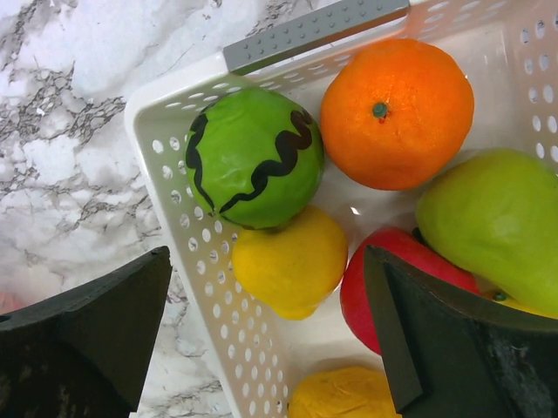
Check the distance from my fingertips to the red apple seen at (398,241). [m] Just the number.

0.081

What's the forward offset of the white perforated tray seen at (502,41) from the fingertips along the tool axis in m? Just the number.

0.114

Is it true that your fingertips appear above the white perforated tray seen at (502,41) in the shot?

no

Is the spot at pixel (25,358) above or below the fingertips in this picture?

below

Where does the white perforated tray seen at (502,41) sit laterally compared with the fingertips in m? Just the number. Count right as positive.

+0.131

